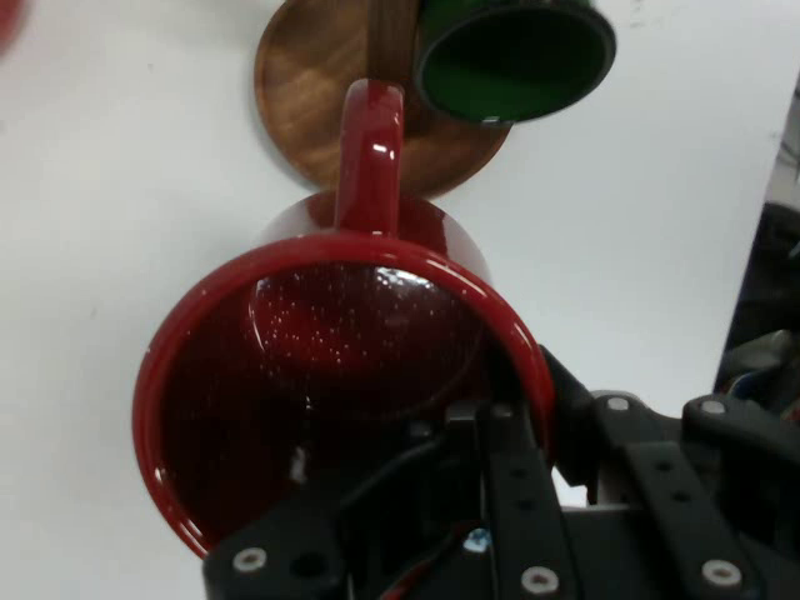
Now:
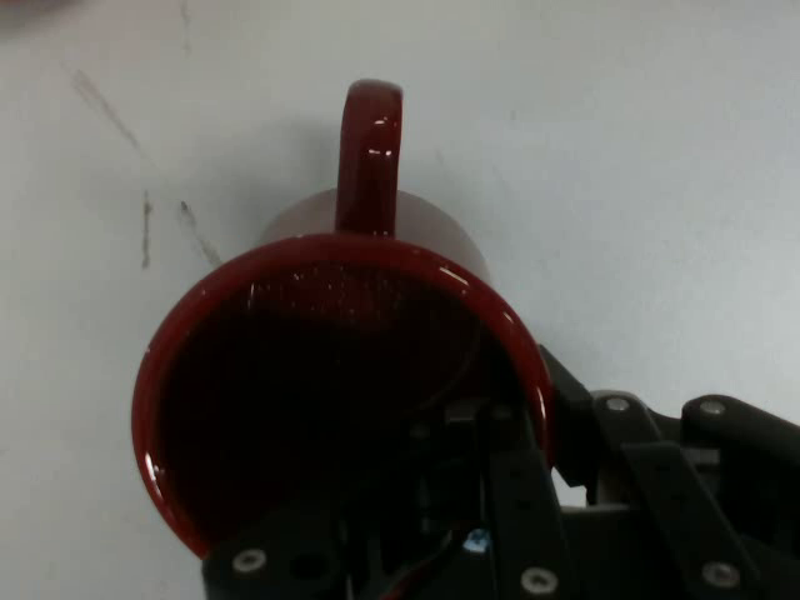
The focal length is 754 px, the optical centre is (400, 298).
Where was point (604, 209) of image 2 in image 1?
hidden
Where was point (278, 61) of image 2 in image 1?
[55, 169]
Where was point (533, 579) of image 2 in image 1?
on the gripper
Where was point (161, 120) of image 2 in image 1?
out of view
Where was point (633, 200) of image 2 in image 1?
hidden
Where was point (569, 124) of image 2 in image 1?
hidden
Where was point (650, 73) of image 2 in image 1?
hidden
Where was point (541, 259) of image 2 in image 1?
hidden
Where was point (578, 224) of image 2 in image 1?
hidden
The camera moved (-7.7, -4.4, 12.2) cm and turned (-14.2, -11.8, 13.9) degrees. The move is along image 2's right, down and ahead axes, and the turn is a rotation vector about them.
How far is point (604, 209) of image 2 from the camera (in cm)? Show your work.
Match in image 1: hidden, so can't triangulate
Depth ≈ 28.2 cm
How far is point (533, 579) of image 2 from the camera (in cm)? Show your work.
Match in image 1: it moves with the camera, so can't triangulate
Depth ≈ 9.3 cm
